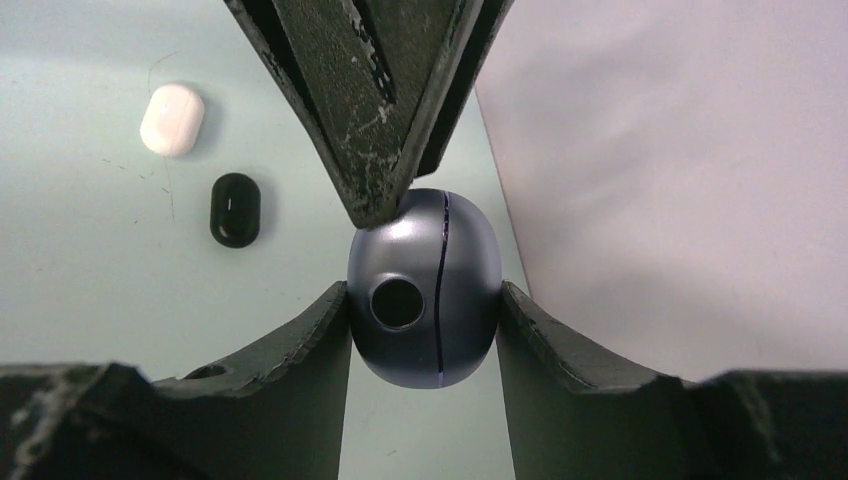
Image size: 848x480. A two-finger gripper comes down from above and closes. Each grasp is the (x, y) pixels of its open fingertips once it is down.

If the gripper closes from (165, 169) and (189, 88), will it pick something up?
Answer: Yes

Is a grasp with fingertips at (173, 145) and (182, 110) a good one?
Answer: No

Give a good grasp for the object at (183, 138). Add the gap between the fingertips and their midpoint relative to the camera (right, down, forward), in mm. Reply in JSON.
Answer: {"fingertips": [[131, 112], [211, 138]], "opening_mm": 61, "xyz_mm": [-219, -100, 366]}

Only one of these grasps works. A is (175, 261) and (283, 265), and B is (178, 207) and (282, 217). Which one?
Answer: B

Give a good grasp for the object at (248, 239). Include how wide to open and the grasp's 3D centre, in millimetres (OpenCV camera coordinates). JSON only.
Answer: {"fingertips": [[195, 210], [268, 216]], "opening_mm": 60, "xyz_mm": [-169, -24, 374]}

